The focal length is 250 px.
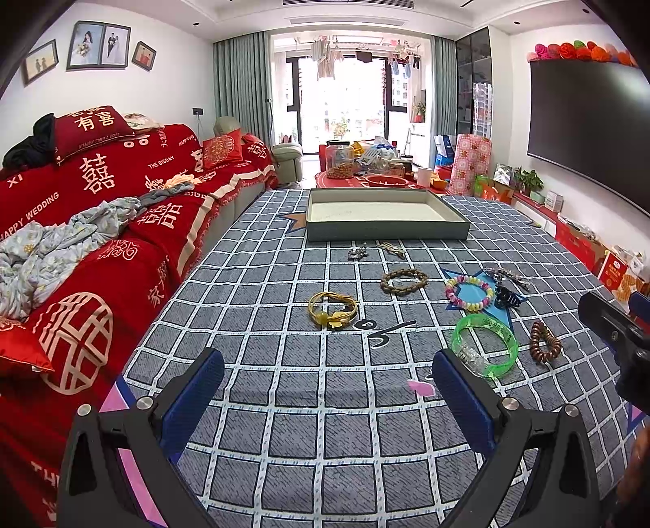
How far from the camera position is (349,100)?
3.828m

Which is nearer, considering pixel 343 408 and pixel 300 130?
pixel 343 408

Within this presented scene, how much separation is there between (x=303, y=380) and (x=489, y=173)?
311.0 centimetres

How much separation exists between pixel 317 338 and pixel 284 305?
0.211 ft

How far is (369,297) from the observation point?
0.941 ft

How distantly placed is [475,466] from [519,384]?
0.096 meters

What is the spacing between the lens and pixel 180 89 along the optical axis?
5.864ft

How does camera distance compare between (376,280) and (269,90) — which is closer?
(376,280)

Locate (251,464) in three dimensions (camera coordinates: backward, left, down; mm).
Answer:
(-134, 54, 131)

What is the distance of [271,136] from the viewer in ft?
10.110

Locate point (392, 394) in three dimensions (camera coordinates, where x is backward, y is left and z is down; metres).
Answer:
(-0.182, -0.052, 0.094)

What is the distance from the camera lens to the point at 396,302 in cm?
27.7

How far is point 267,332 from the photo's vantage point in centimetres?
24.6

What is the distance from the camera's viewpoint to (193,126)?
223.8 centimetres

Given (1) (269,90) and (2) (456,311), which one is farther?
(1) (269,90)

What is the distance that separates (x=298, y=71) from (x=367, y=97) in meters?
1.391

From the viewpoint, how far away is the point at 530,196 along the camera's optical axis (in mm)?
1768

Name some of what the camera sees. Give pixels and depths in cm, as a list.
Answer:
- sofa (125, 249): 67.0 cm
